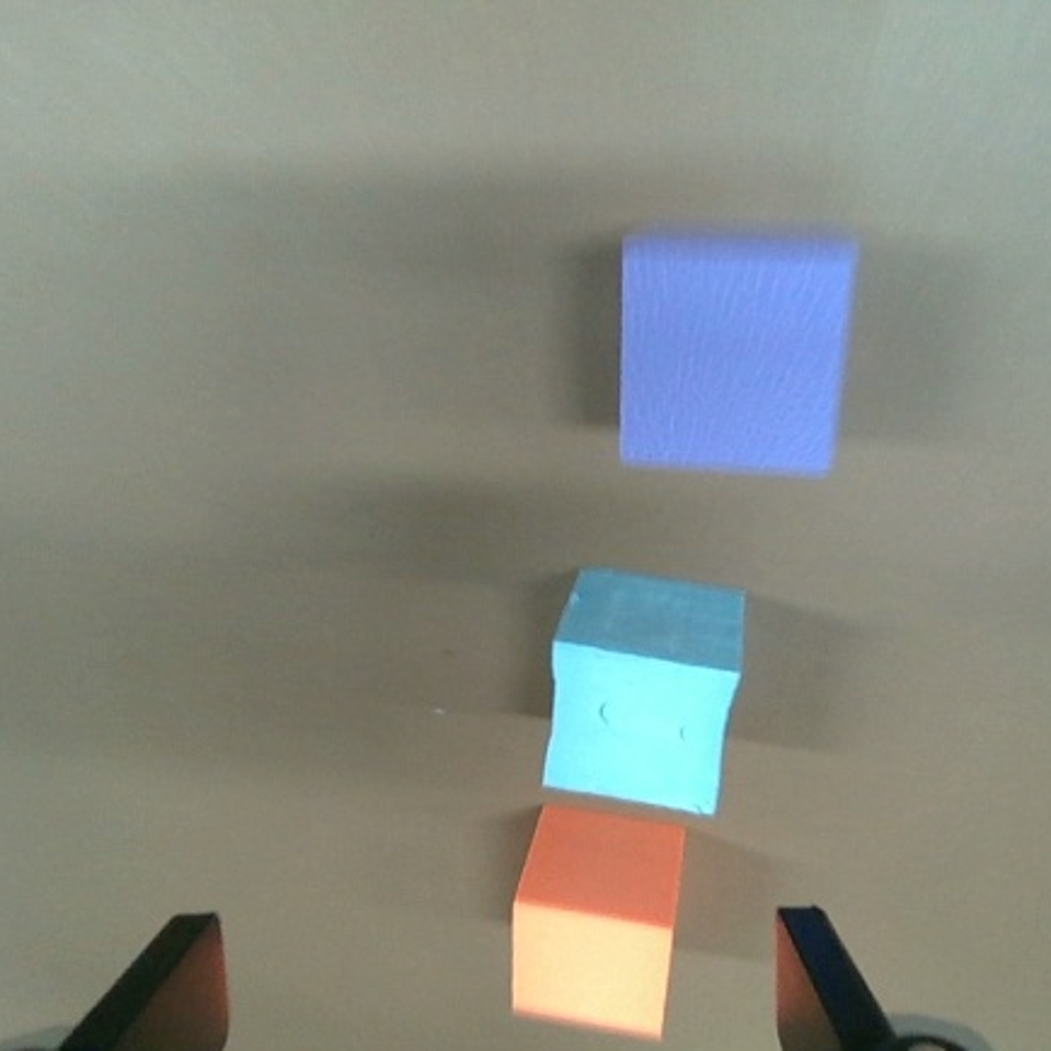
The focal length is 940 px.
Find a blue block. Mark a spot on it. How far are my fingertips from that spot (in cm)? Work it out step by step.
Where the fingertips would meet: pixel (501, 926), depth ≈ 16.4 cm
Blue block: pixel (645, 647), depth ≈ 31.9 cm
Forward = object depth − fingertip depth = 31.9 − 16.4 = 15.5 cm
Right of the fingertips ≈ 3.9 cm
Down from the fingertips ≈ -3.8 cm
Distance = √(forward² + right² + down²) = √(15.5² + 3.9² + (-3.8)²) = 16.4 cm
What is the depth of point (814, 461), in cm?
27.7
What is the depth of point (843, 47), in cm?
27.3
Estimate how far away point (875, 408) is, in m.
0.317
